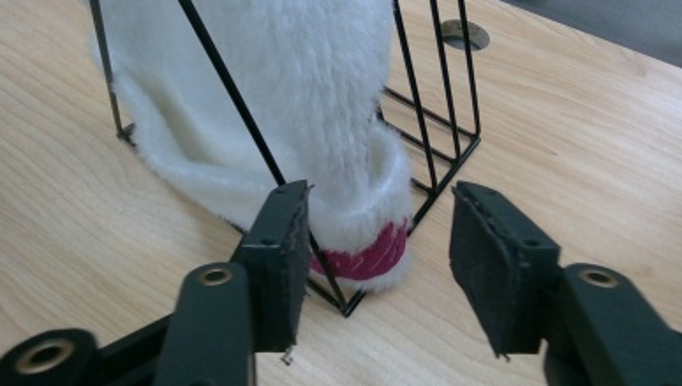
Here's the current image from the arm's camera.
How far apart are pixel (339, 268) and pixel (85, 39) in real space, point to point?
about 295mm
How much greater is the camera distance to pixel (594, 71) than to pixel (386, 304)?
about 129mm
Where along the depth axis is pixel (85, 39), counting from the camera?
about 313mm
If I drew a straight line from pixel (594, 71) to pixel (131, 6), how long would it be?
about 358mm
Pick the farther one: pixel (131, 6) or pixel (88, 136).
pixel (88, 136)
How far is pixel (339, 268) from where the picture was taken?
about 180mm
